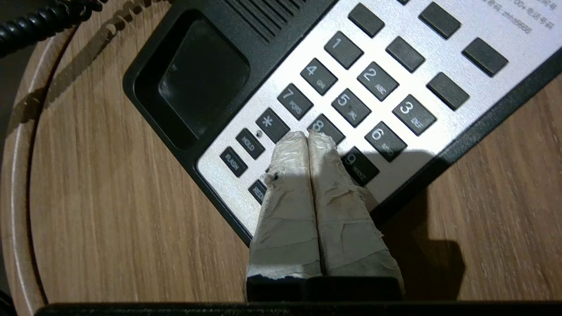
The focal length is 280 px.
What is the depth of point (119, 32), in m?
0.190
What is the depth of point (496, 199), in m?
0.138
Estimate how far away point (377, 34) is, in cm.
11.6
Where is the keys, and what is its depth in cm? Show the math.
Pixel: (351, 105)
Edge pixels: (338, 95), (362, 119)
Size in the image = √((362 − 338)² + (119 − 95)²) = 34 px
Real size ≈ 1.4 cm
Depth = focal length × real size ÷ size in the image = 280 × 1.4 ÷ 34 = 11.5 cm
